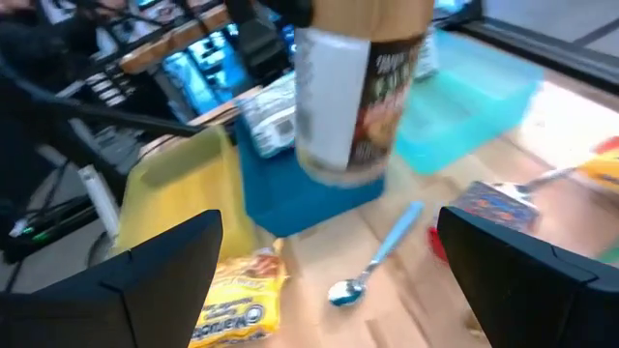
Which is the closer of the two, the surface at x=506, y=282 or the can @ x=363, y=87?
surface at x=506, y=282
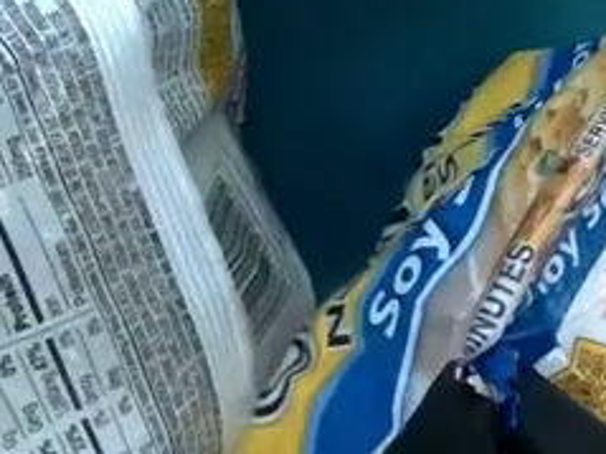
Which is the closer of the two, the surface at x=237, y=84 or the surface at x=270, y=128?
surface at x=237, y=84
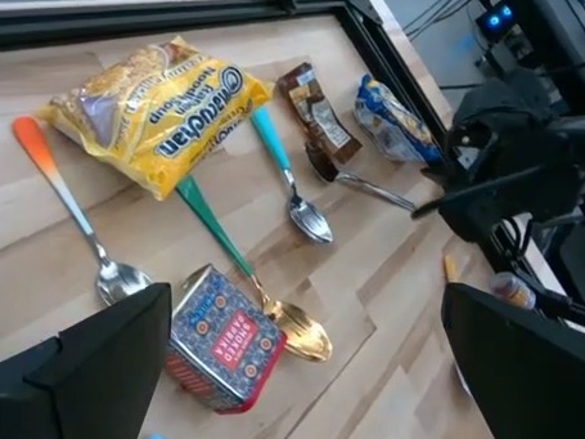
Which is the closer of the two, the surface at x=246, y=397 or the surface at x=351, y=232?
surface at x=246, y=397
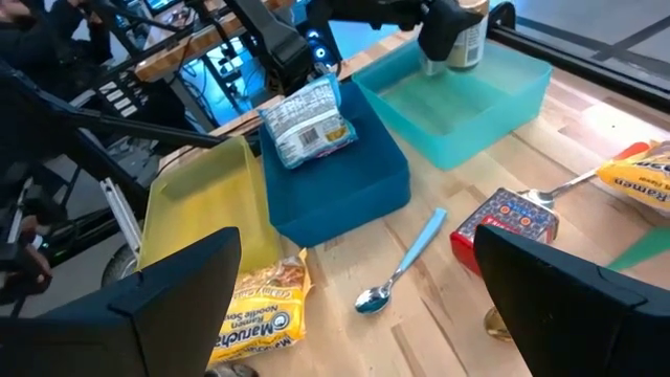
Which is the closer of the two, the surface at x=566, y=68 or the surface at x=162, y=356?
surface at x=162, y=356
